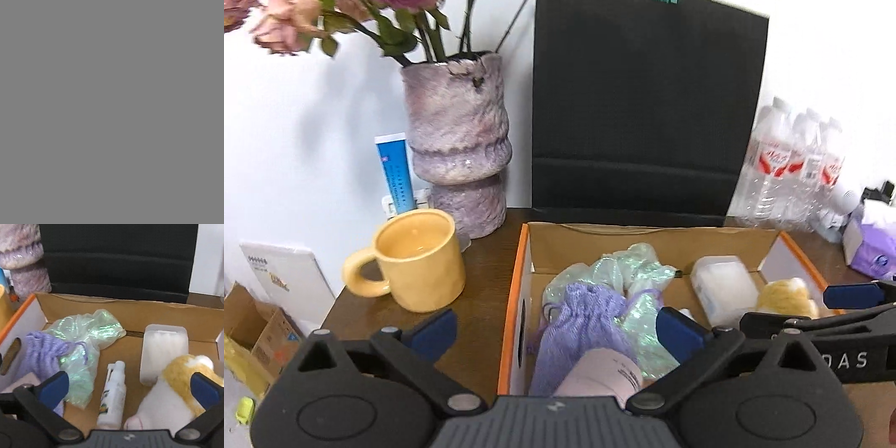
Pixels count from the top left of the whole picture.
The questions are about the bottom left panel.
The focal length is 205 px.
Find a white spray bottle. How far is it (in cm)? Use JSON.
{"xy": [112, 398], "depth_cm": 23.2}
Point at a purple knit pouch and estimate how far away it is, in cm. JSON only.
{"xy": [42, 355], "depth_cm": 25.1}
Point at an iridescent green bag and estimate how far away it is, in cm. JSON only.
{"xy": [86, 336], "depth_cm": 27.7}
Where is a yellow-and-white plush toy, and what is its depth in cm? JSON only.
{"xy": [174, 388], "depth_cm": 18.8}
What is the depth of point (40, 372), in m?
0.24
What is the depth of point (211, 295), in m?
0.44
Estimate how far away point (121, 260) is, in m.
0.30
